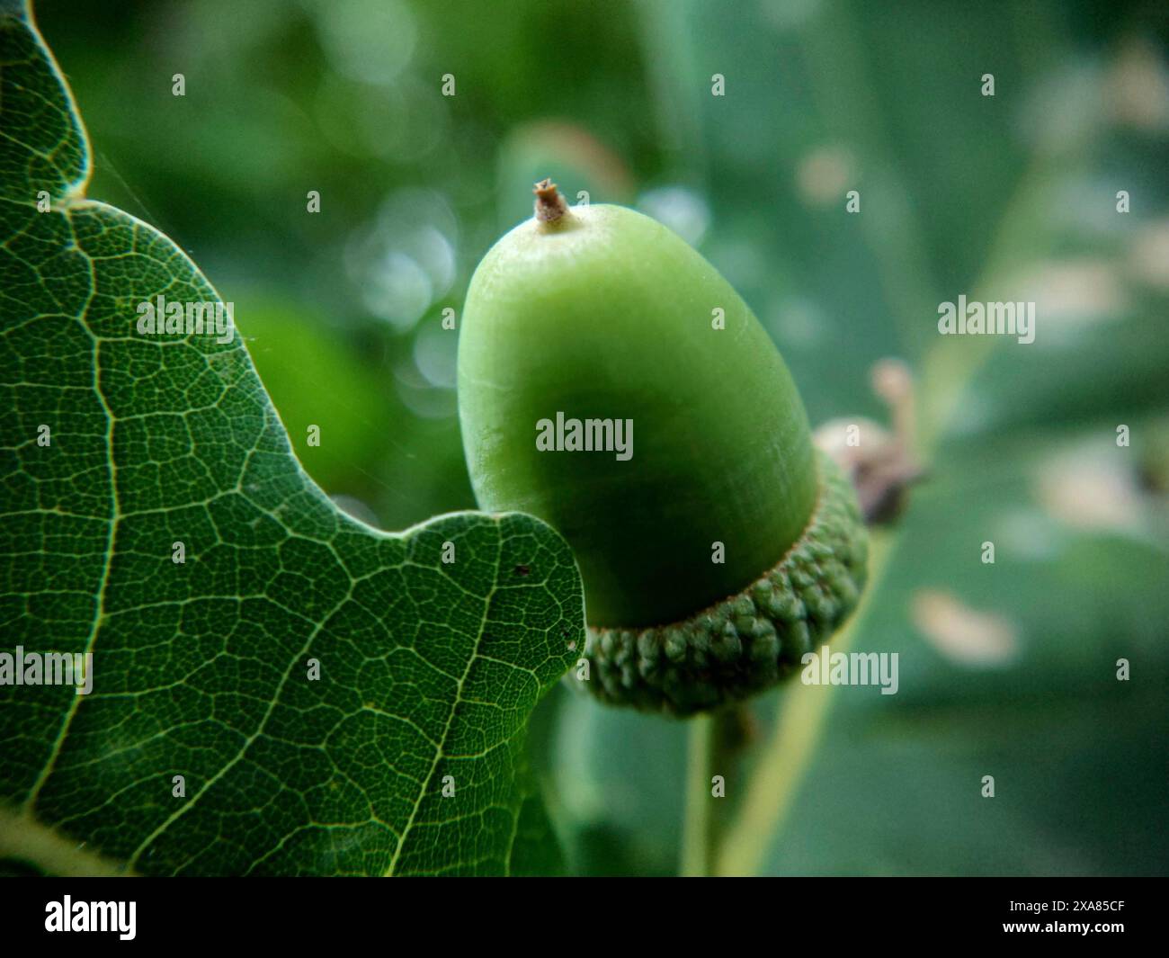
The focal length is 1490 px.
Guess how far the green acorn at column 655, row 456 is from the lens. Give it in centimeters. Maybe 6.7 centimeters.
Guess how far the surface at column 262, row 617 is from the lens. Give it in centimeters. Maybe 7.0 centimeters.
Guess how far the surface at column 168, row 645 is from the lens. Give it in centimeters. Maybe 6.9 centimeters.
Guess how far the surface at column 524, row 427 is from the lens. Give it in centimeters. Maybe 6.6 centimeters.
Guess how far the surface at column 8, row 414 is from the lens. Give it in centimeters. Maybe 6.6 centimeters.
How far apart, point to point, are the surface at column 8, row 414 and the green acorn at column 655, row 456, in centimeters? 2.9 centimeters
